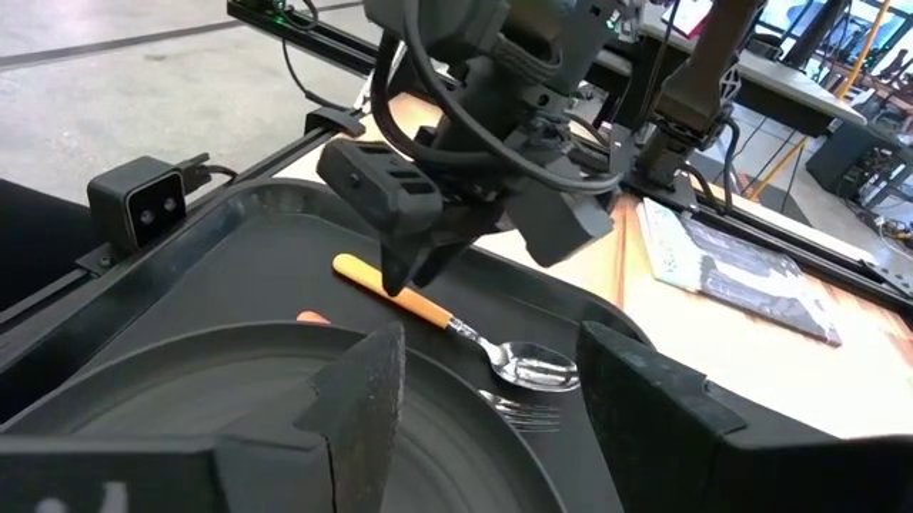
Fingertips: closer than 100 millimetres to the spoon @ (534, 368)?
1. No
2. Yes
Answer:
1. No
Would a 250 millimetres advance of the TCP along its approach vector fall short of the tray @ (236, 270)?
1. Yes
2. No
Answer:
2. No
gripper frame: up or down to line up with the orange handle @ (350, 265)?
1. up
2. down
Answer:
2. down
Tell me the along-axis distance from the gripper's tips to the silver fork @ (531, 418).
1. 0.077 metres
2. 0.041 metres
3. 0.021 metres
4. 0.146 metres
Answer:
4. 0.146 metres
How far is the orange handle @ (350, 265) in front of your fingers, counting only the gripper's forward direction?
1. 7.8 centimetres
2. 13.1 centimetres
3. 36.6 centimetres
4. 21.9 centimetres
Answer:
4. 21.9 centimetres
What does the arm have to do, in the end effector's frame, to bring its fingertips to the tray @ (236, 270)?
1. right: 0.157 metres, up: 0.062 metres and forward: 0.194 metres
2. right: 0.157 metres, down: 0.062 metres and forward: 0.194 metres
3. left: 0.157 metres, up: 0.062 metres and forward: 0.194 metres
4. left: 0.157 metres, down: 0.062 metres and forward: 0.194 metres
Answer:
4. left: 0.157 metres, down: 0.062 metres and forward: 0.194 metres
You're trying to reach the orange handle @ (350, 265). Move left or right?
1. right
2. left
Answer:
2. left
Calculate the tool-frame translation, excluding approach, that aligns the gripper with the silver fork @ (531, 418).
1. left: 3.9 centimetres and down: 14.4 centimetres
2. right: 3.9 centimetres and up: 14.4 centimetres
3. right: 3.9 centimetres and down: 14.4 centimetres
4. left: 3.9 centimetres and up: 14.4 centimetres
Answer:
3. right: 3.9 centimetres and down: 14.4 centimetres
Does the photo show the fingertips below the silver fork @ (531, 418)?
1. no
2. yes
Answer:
1. no
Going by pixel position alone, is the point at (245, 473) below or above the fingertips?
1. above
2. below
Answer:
2. below
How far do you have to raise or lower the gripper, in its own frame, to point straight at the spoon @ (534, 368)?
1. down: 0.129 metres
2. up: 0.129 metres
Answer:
1. down: 0.129 metres
